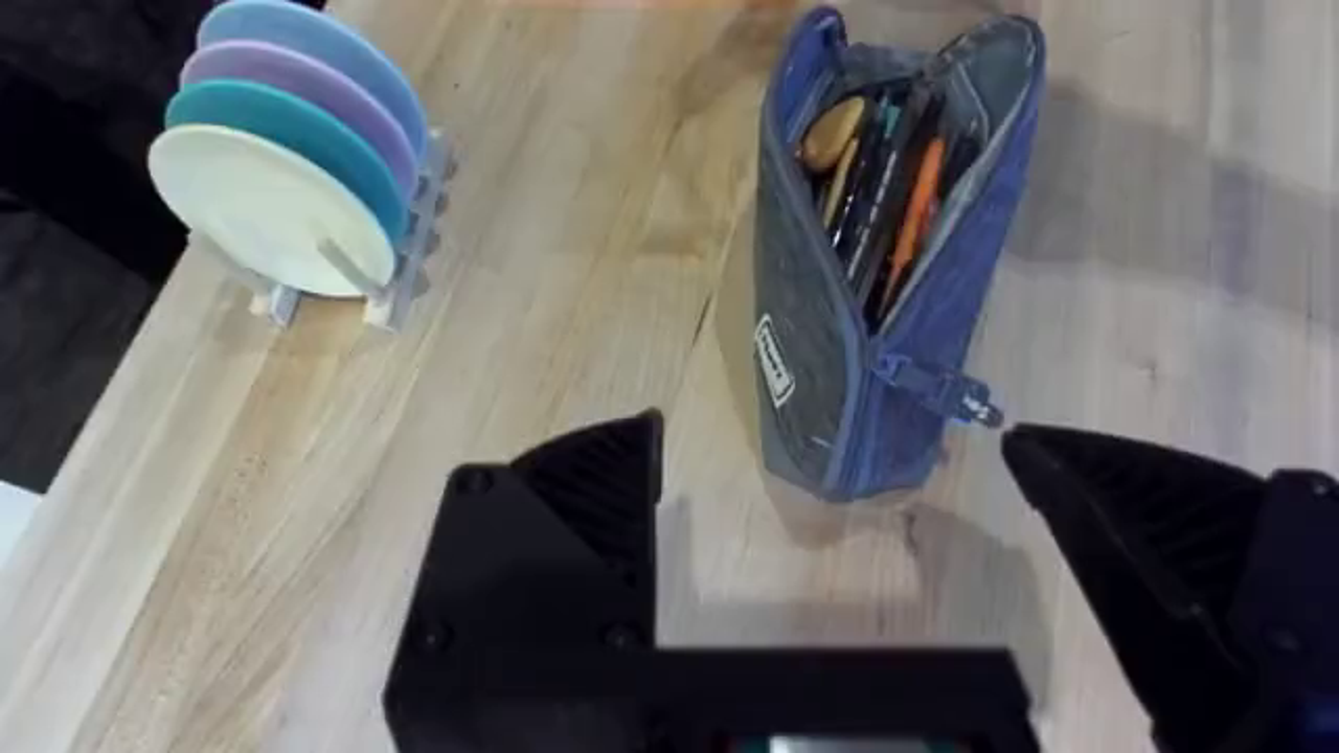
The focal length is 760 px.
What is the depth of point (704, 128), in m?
0.439
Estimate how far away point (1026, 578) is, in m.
0.326
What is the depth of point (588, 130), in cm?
45.0
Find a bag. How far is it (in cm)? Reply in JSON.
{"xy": [863, 390], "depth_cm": 28.4}
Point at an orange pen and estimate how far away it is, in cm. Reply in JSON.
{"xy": [932, 164], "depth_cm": 37.6}
